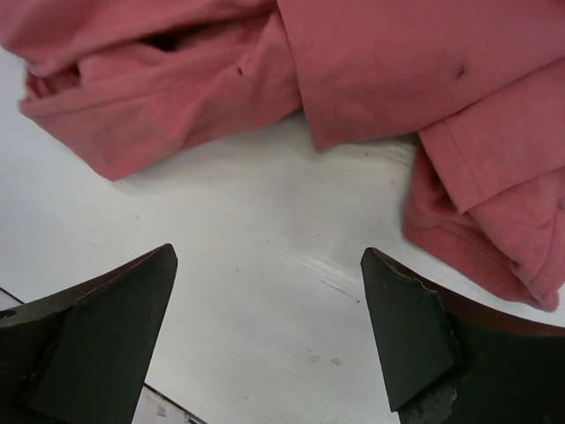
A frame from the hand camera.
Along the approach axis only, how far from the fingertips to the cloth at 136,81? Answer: 95 mm.
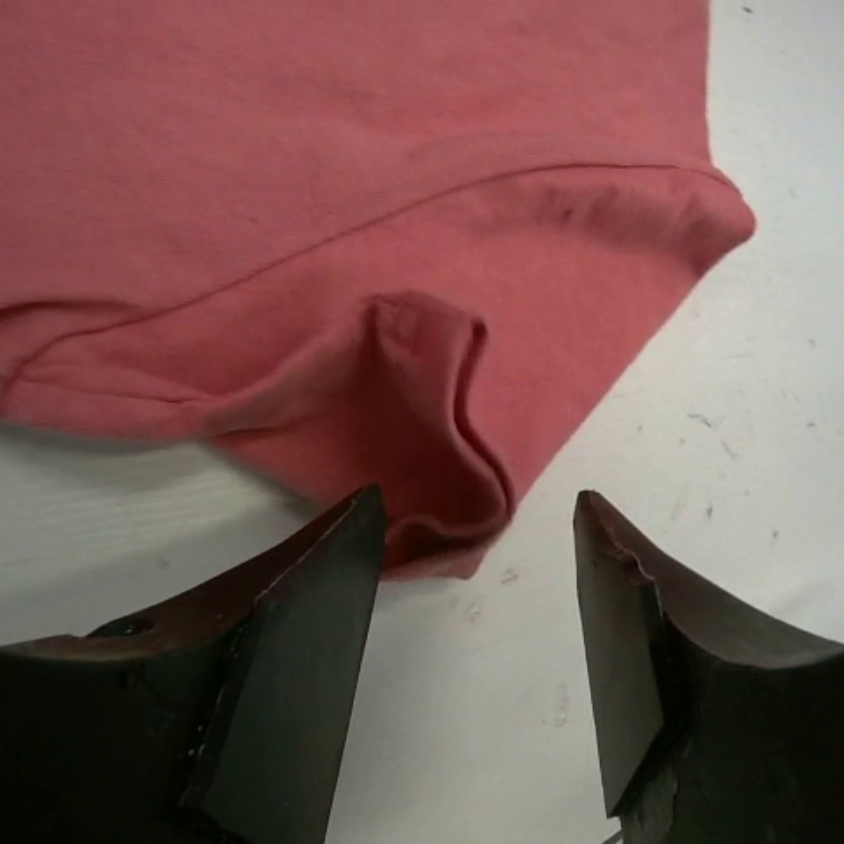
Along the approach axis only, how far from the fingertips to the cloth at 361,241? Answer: 58 mm.
